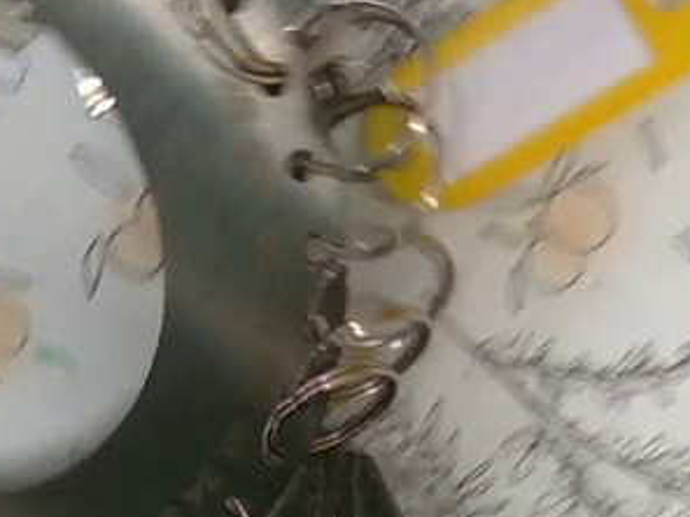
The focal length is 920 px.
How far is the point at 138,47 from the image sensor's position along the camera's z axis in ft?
0.431

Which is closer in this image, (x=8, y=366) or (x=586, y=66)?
(x=586, y=66)

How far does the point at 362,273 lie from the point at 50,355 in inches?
2.14

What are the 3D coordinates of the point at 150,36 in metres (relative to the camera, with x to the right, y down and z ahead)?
(-0.027, -0.030, 0.130)

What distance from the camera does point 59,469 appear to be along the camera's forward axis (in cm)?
15.6

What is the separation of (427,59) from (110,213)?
0.053 meters

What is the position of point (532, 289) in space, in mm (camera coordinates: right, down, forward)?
(28, 5, 136)

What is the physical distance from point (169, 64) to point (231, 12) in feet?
0.038

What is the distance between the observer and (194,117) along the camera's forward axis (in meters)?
0.133

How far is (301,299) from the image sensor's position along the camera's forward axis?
0.454ft

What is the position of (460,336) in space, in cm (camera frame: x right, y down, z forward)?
(1.8, 1.2, 13.9)

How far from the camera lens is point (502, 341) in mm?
139

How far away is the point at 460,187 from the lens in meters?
0.133

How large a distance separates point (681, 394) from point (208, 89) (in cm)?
8.3

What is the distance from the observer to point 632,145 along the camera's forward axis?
128mm

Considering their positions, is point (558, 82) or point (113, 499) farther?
point (113, 499)

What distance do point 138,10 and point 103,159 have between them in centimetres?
2.2

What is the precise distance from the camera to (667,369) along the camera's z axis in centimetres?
13.7

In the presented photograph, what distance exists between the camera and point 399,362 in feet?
0.461

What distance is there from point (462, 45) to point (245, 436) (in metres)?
0.069

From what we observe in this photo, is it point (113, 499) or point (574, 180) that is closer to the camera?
point (574, 180)
